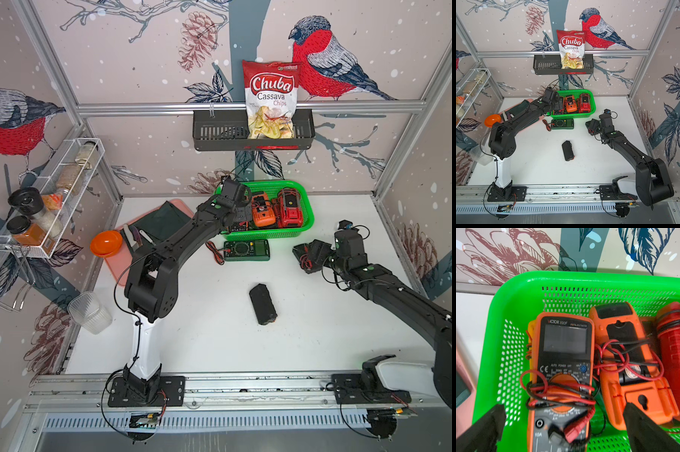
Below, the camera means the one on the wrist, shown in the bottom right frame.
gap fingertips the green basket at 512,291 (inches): 6.2
